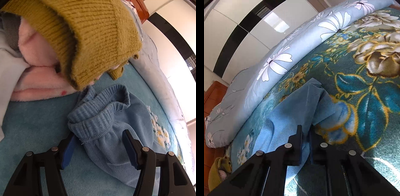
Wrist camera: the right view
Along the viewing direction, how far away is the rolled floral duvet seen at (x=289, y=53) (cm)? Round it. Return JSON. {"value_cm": 27}
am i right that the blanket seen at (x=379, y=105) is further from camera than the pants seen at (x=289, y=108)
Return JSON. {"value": false}
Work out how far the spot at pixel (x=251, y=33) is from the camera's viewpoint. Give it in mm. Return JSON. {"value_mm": 1054}
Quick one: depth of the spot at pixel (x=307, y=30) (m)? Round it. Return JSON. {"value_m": 0.28}
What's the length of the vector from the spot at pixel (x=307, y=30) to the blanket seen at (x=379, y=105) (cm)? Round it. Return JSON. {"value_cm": 35}
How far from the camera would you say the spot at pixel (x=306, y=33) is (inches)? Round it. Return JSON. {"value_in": 10}
